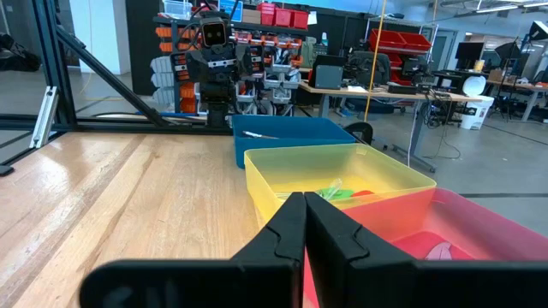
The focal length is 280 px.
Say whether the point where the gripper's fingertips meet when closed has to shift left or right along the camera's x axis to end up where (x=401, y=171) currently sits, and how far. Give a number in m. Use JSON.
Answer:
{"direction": "right", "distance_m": 0.204}

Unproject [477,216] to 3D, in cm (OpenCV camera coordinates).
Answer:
(26.3, 7.8, 35.7)

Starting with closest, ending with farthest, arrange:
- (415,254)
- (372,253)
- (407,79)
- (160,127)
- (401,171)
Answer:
1. (372,253)
2. (415,254)
3. (401,171)
4. (160,127)
5. (407,79)

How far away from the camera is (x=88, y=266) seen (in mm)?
297

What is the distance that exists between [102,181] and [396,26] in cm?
518.8

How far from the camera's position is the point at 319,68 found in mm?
2204

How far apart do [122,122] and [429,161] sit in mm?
3190

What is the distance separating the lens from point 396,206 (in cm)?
37.0

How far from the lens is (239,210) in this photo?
16.62 inches

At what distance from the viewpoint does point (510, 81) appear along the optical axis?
4.745m

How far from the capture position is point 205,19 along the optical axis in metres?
0.542

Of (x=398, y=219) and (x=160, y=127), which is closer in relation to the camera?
(x=398, y=219)

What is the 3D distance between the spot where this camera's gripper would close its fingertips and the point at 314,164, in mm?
425

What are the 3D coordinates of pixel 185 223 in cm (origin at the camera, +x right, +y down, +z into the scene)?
(-12.3, 9.3, 38.1)

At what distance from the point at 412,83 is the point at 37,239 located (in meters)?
3.364

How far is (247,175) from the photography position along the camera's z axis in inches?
18.35

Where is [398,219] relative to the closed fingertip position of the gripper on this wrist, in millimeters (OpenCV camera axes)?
(160, 68, 272)

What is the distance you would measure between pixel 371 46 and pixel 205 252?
4487mm

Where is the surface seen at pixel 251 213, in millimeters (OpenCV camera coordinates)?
(-35, 86, 420)

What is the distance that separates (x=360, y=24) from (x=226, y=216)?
462.5 cm

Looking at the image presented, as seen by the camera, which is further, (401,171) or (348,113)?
(348,113)

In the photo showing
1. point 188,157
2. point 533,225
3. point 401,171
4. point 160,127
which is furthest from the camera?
point 533,225

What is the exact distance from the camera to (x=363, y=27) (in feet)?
14.063

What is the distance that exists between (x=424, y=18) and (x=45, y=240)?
5670 mm

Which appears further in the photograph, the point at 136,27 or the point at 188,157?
the point at 136,27

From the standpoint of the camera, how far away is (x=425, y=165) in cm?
291.3

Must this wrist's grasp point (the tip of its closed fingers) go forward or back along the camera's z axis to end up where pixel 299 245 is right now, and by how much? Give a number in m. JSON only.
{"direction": "back", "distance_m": 0.044}
